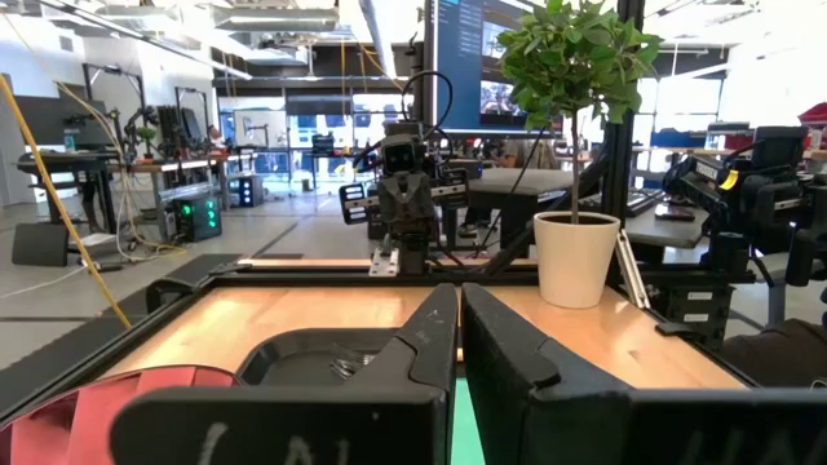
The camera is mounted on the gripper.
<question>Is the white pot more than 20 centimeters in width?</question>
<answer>No</answer>
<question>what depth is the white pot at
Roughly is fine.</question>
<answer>Around 63 centimeters</answer>
